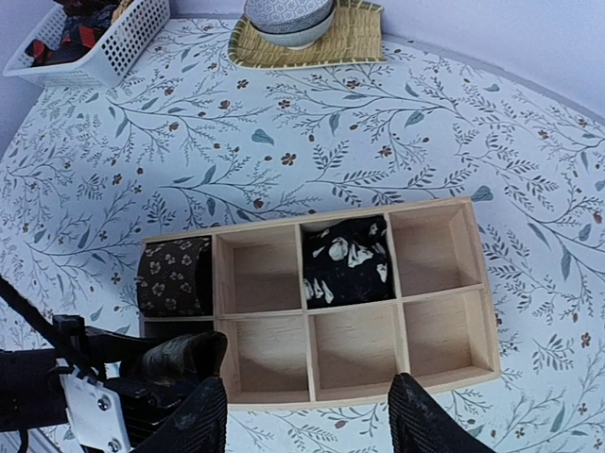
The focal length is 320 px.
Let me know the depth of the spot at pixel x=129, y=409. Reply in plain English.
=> Roughly 12.6 centimeters.
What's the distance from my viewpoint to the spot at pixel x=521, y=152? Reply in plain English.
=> 32.1 centimeters or so.
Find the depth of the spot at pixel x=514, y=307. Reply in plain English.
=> 27.1 centimeters from the camera.
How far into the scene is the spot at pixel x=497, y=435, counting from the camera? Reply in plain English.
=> It's 23.2 centimeters away.
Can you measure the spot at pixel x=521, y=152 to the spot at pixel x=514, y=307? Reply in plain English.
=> approx 18.4 centimeters
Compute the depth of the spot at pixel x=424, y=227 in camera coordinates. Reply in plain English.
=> 30.5 centimeters, roughly.
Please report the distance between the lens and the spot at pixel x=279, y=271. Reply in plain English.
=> It's about 31.3 centimeters away.
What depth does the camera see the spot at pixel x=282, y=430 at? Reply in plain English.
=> About 26.4 centimeters from the camera.
